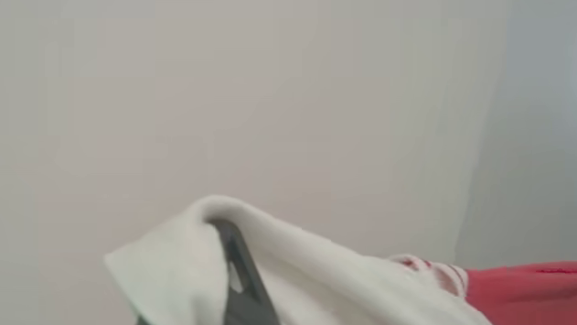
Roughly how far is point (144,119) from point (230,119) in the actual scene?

0.074 m

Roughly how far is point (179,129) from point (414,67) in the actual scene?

0.280 m

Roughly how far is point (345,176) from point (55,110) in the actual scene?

0.283 m

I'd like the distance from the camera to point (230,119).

0.364 m

